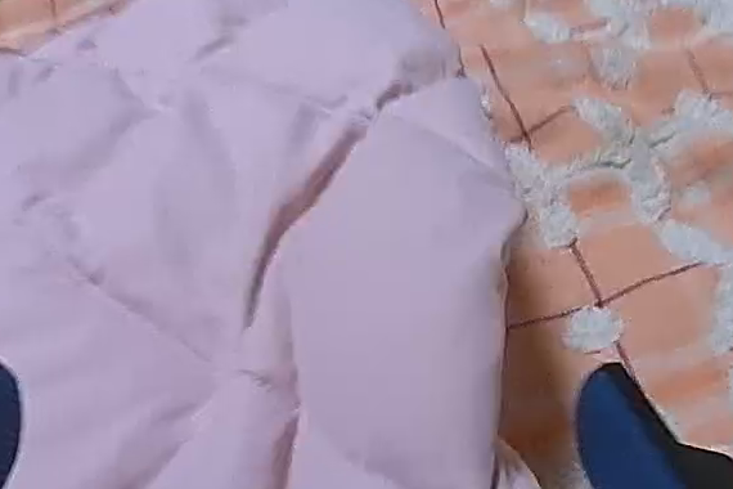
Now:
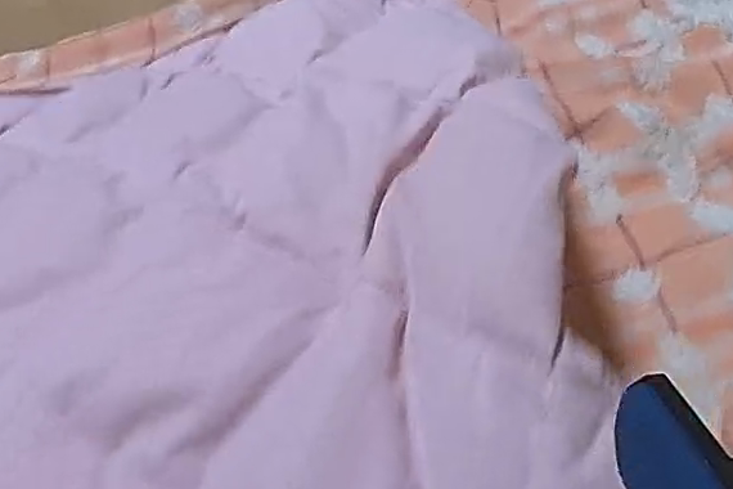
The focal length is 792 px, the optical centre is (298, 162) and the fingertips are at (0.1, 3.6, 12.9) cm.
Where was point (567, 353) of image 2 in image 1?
out of view
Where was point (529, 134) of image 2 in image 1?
[462, 167]
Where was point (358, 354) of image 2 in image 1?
[231, 477]
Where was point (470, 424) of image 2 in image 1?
out of view
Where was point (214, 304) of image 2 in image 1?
[58, 391]
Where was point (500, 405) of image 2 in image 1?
out of view
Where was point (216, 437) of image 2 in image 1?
out of view
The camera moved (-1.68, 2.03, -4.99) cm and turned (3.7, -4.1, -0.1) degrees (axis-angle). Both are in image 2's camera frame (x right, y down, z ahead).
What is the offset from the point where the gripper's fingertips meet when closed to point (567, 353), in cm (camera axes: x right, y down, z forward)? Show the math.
Match in image 1: out of view, so can't triangulate
Estimated depth ~ 15.9 cm
Right of the camera ~ 5.8 cm
Down from the camera ~ 4.1 cm
Offset = (right, down, depth) - fingertips = (5.8, 4.1, 15.9) - (0.1, 3.6, 12.9) = (5.7, 0.5, 3.0) cm
Is that point where the fingertips would close? no
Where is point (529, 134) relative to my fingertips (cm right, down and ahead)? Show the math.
Match in image 1: (462, 167)
Lens distortion: small
Corrected for the turn = (462, 167) rotated by (-3.7, 4.1, 0.1) degrees = (523, 219)
Disparity in y = 219 - 134 = 85 px
Pixels from centre = 219 - 162 = 57 px
Depth = (focal length * move down - pixels from centre * move ahead) / disparity = (792 * 2.03 - 57 * (-4.99)) / 85 = (1607.76 - (-284.43)) / 85 = 1892.19 / 85 = 22.3 cm
Right of the camera ~ 6.7 cm
Down from the camera ~ -0.8 cm
Offset = (right, down, depth) - fingertips = (6.7, -0.8, 22.3) - (0.1, 3.6, 12.9) = (6.6, -4.4, 9.4) cm
Is that point where the fingertips would close? no
